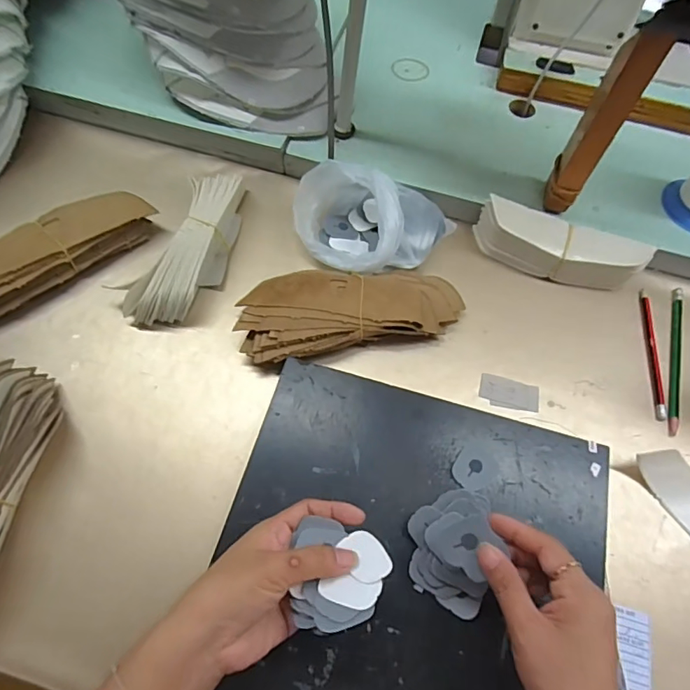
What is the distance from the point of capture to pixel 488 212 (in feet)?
1.74

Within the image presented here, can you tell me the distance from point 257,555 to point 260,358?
0.19m

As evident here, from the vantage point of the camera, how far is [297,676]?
1.162 feet

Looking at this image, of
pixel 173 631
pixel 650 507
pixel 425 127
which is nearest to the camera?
pixel 173 631

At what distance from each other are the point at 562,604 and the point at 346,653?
16.0 centimetres

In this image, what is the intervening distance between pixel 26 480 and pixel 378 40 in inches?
25.53

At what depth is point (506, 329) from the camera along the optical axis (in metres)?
0.51

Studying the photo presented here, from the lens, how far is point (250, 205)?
56.7 centimetres

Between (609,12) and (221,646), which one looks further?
(609,12)

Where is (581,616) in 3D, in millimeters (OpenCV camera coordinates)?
(139, 159, 289)

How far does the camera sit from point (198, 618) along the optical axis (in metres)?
0.29

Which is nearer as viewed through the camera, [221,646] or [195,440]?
[221,646]

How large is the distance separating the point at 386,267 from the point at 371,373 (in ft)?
0.39

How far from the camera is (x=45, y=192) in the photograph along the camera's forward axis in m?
0.57

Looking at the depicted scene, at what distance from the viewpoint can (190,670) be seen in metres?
0.29

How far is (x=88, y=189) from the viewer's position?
58.2 cm

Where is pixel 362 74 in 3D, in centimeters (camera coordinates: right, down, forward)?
(2.3, -34.5, 62.9)

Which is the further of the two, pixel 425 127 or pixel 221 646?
pixel 425 127

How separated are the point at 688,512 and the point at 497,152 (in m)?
0.42

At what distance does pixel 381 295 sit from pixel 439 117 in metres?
0.28

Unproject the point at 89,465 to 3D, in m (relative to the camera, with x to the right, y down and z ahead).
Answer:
(-0.225, 0.106, 0.435)

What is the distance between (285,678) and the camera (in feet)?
1.16

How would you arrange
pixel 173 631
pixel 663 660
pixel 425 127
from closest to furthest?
pixel 173 631, pixel 663 660, pixel 425 127
